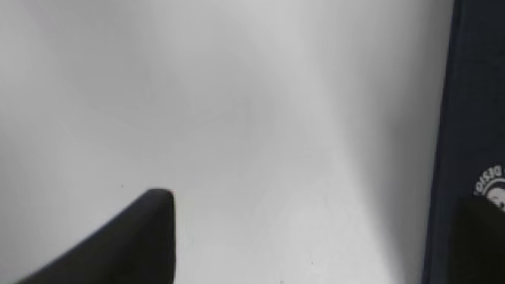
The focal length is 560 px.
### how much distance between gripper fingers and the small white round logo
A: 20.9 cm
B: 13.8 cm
B

